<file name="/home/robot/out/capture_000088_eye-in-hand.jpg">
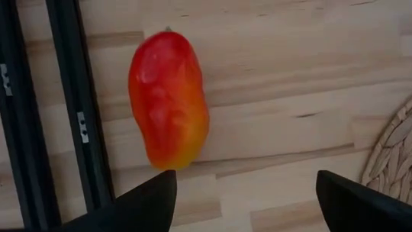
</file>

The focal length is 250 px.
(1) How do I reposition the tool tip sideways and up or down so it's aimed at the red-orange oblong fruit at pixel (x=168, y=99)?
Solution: The move is 5.6 centimetres to the left and 1.9 centimetres up.
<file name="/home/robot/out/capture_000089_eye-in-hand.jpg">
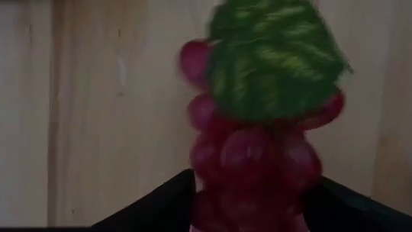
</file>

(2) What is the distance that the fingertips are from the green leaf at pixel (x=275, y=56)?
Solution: 5.6 centimetres in a straight line.
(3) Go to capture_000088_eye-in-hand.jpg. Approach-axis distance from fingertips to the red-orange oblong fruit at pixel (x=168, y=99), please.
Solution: Roughly 9.3 centimetres ahead of the tips.
